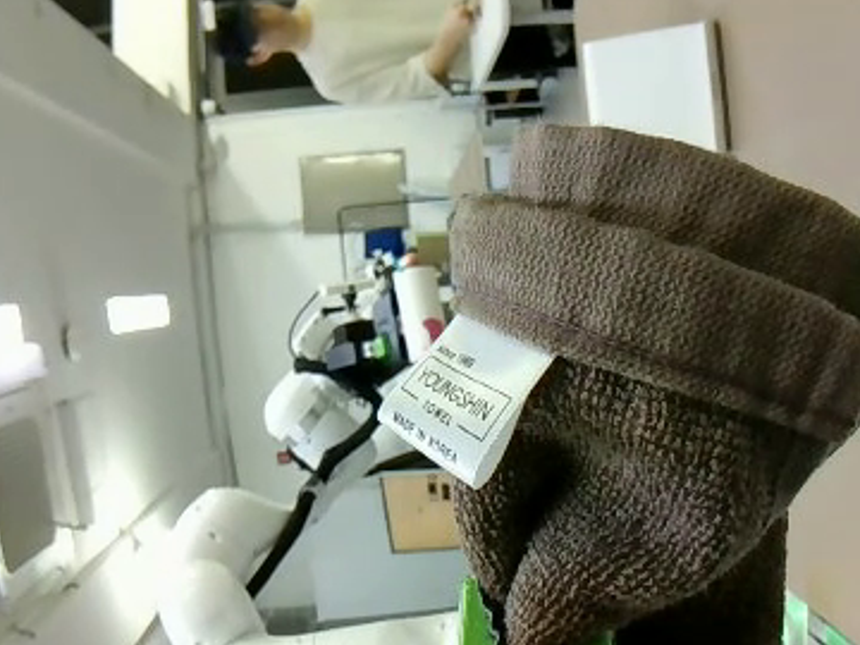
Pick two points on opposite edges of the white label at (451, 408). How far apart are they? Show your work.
Actual size: about 2.1 cm
Edges: (426, 455), (494, 328)
Size in the image = sqrt((494 - 426)^2 + (455 - 328)^2) = 144 px
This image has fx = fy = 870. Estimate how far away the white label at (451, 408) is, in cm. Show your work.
Depth = focal length * actual size / size in the image = 870 * 2.1 / 144 = 12.7 cm
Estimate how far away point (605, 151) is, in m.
0.119
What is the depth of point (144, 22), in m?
5.145
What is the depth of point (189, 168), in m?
5.592
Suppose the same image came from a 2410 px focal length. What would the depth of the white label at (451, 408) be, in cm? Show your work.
Depth = focal length * actual size / size in the image = 2410 * 2.1 / 144 = 35.1 cm
